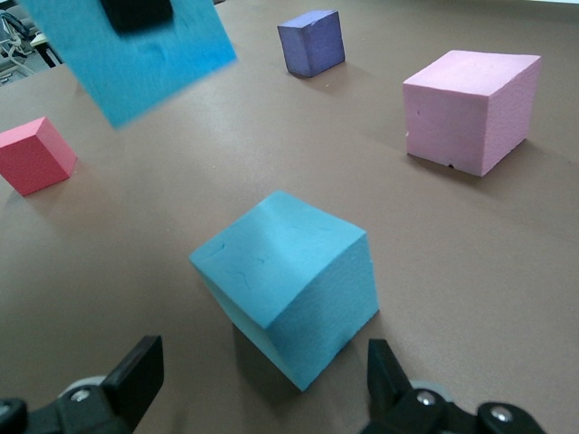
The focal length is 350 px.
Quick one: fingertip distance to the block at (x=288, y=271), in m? Approx. 0.041 m
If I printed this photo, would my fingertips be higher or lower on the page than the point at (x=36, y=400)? Higher
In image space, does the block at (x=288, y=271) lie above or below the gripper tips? Above
